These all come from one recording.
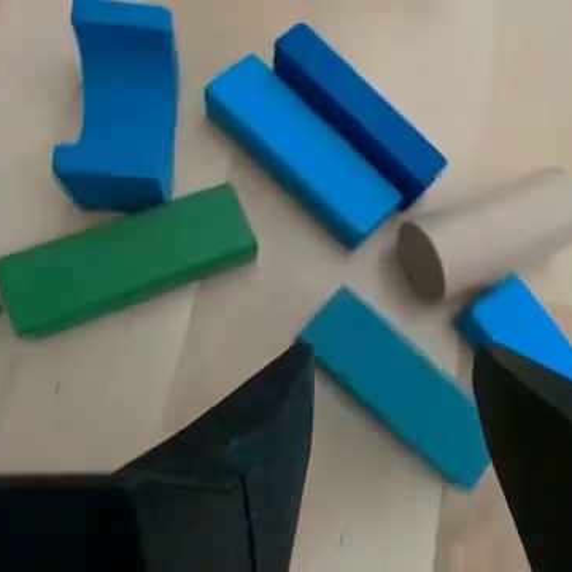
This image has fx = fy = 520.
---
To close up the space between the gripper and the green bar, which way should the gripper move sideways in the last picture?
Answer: left
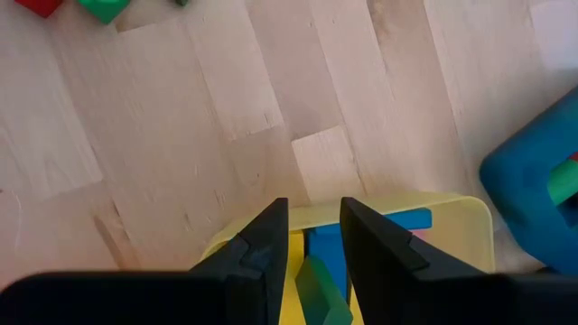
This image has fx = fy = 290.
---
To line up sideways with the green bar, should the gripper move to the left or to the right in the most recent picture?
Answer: right
